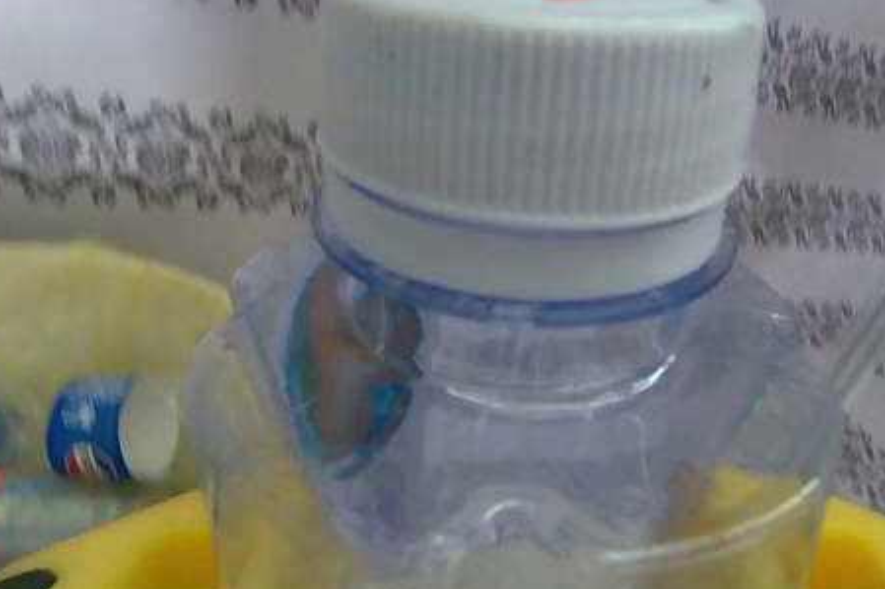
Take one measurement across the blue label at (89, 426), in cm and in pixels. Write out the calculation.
Real size ~ 5.2 cm
Edges: (88, 479), (90, 378)
Apparent size = sqrt((90 - 88)**2 + (479 - 378)**2) = 101 px
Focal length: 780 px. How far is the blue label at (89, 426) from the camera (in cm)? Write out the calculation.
Distance from the camera = focal length * real size / apparent size = 780 * 5.2 / 101 = 40.2 cm
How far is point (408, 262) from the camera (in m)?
0.078
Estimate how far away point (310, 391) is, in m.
0.082
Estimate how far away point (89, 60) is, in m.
0.417
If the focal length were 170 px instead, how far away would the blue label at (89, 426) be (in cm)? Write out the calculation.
Distance from the camera = focal length * real size / apparent size = 170 * 5.2 / 101 = 8.8 cm
